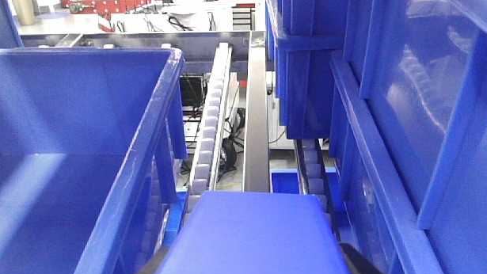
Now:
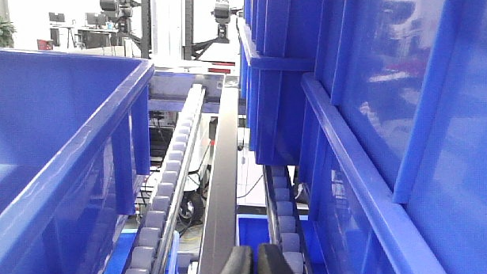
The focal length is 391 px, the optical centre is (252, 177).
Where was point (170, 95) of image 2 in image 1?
[197, 55]
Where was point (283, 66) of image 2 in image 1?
[311, 46]
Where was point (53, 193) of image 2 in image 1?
[116, 235]
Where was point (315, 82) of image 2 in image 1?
[344, 65]
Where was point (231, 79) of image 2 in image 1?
[257, 36]
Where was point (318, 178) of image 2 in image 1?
[348, 168]
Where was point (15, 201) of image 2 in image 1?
[87, 248]
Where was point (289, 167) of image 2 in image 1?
[319, 138]
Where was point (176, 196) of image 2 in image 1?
[213, 177]
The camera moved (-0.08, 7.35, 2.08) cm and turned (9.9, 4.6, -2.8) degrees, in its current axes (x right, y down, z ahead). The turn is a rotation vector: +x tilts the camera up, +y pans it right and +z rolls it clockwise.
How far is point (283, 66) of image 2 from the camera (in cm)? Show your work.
In image 1: (311, 46)
Lens distortion: small
Corrected for the turn = (311, 46) rotated by (-9.9, -4.6, 2.8) degrees = (282, 121)
Shift in y = 121 - 66 = 55 px
Pixels from centre = 121 - 177 = -56 px
Depth = (focal length * move down - pixels from centre * move ahead) / shift = (391 * 7.35 - (-56) * 2.08) / 55 = (2873.85 - (-116.48)) / 55 = 2990.33 / 55 = 54.4 cm
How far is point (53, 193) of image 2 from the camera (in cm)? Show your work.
In image 1: (116, 235)
Lens distortion: small
Corrected for the turn = (116, 235) rotated by (-9.9, -4.6, 2.8) degrees = (68, 302)
Shift in y = 302 - 193 = 109 px
Pixels from centre = 302 - 177 = 125 px
Depth = (focal length * move down - pixels from centre * move ahead) / shift = (391 * 7.35 - 125 * 2.08) / 109 = (2873.85 - 260) / 109 = 2613.85 / 109 = 24.0 cm
